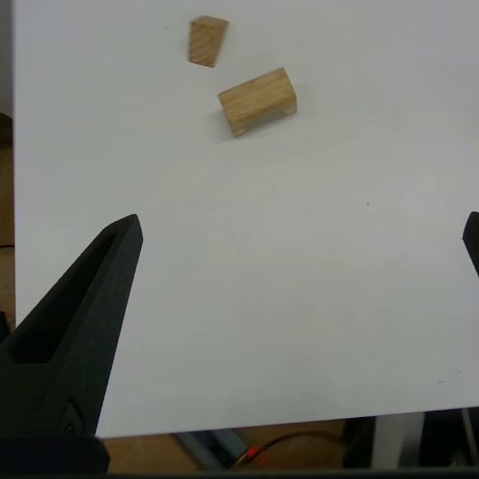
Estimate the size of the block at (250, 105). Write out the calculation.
Real size: about 5.9 cm
Endpoints: (226, 115), (293, 88)
Apparent size = sqrt((293 - 226)^2 + (115 - 88)^2) = 72 px
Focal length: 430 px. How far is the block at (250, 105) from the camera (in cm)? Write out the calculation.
Distance = focal length * real size / apparent size = 430 * 5.9 / 72 = 35.2 cm
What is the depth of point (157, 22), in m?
0.396
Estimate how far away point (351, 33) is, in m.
0.382
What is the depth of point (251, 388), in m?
0.347
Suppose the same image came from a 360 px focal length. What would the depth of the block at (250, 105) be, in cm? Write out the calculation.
Distance = focal length * real size / apparent size = 360 * 5.9 / 72 = 29.5 cm
